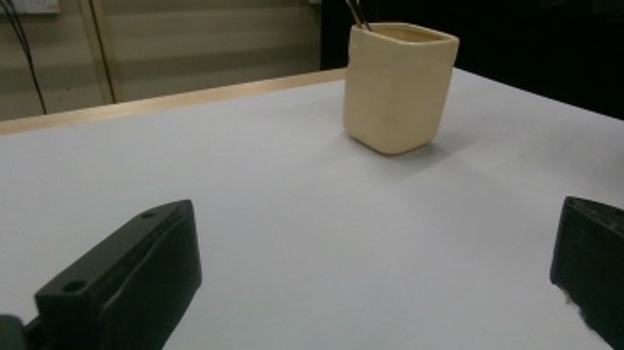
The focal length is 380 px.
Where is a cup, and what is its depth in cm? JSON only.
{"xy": [402, 53], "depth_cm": 32.3}
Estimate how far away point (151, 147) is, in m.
0.353
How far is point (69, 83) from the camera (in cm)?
125.1
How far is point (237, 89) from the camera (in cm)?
56.4
